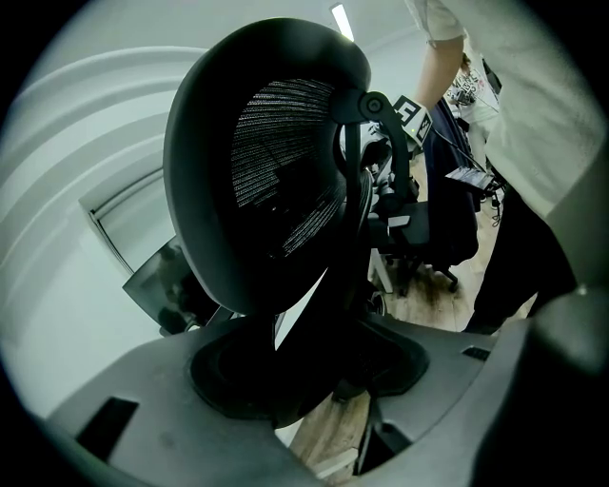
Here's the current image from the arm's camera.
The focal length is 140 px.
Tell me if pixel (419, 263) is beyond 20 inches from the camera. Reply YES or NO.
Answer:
YES
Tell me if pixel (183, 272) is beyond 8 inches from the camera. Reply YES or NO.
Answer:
YES
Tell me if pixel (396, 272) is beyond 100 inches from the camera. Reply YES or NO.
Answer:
NO
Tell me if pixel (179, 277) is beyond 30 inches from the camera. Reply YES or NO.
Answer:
NO
